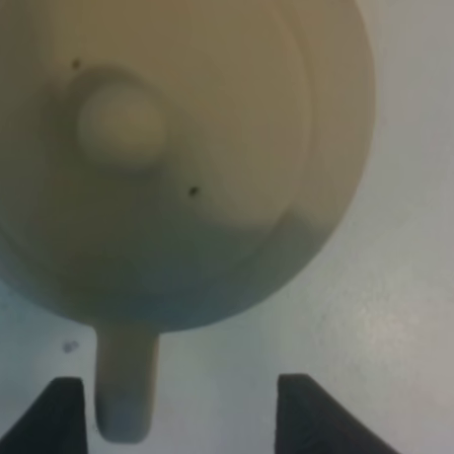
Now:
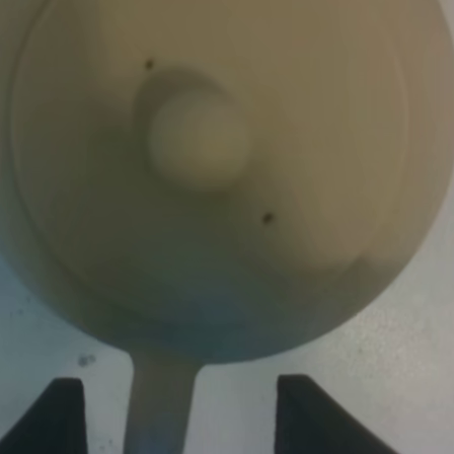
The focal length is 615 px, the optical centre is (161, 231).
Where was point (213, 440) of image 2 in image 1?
[196, 414]
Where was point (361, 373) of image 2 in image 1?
[329, 340]
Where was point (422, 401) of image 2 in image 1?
[389, 362]
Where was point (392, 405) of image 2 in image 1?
[362, 368]
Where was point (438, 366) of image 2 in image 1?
[401, 328]
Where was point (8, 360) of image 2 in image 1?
out of view
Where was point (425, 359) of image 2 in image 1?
[388, 322]
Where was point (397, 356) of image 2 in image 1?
[362, 321]
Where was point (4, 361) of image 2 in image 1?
out of view
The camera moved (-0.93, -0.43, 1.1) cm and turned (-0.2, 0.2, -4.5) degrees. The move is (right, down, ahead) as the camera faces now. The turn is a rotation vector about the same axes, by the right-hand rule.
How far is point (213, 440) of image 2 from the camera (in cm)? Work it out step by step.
In image 1: (196, 414)
Lens distortion: small
Without the rotation = (196, 414) rotated by (0.2, -0.2, 4.5) degrees = (179, 414)
Shift in x = 179 - 213 = -34 px
Pixels from centre = 179 - 161 = 18 px
Depth = (focal length × move right - pixels from centre × move ahead) / shift = (615 × (-0.93) - 18 × 1.1) / (-34) = (-571.95 - 19.8) / (-34) = -591.75 / (-34) = 17.4 cm
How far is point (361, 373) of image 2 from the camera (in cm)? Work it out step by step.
In image 1: (329, 340)
Lens distortion: small
Without the rotation = (329, 340) rotated by (0.2, -0.2, 4.5) degrees = (318, 350)
Shift in x = 318 - 361 = -43 px
Pixels from centre = 318 - 161 = 157 px
Depth = (focal length × move right - pixels from centre × move ahead) / shift = (615 × (-0.93) - 157 × 1.1) / (-43) = (-571.95 - 172.7) / (-43) = -744.65 / (-43) = 17.3 cm
